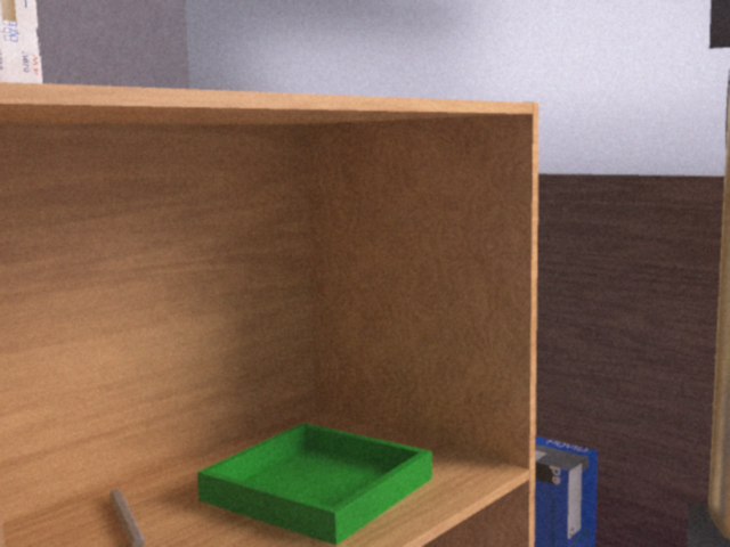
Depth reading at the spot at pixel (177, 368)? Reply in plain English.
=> Depth: 59.8 cm.
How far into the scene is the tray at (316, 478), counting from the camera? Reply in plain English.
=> I'd say 55.8 cm.
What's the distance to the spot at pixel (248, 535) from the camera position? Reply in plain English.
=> Close to 48.5 cm.
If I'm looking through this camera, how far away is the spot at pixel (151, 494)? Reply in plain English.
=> Depth: 54.6 cm.
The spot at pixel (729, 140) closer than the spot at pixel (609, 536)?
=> Yes.
